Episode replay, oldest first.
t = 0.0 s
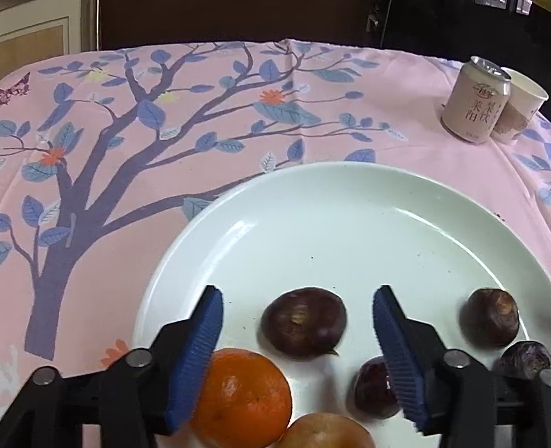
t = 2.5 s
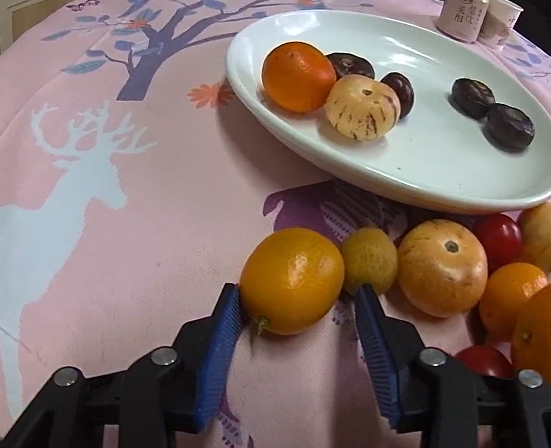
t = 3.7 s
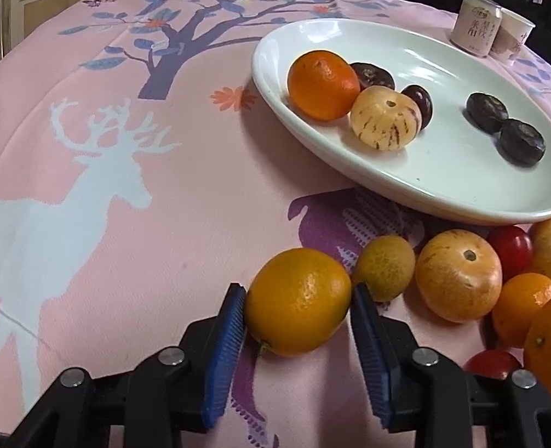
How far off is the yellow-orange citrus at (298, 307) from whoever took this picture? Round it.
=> 11 cm
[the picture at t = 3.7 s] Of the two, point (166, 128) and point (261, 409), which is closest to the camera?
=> point (261, 409)
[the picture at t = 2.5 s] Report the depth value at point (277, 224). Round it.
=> 16 cm
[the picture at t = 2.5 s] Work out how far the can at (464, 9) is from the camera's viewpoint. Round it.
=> 35 cm
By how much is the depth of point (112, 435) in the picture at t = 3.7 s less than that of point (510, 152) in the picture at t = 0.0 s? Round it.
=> 24 cm
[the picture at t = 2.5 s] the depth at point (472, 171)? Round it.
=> 18 cm
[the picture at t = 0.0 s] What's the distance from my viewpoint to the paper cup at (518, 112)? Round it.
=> 31 cm
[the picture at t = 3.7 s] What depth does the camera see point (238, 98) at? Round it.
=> 23 cm
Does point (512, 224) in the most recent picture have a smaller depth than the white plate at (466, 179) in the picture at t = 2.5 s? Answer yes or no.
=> yes
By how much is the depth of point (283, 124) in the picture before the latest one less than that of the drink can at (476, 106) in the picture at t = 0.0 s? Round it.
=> 16 cm
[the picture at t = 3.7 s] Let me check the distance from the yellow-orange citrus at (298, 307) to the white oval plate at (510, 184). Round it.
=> 19 cm
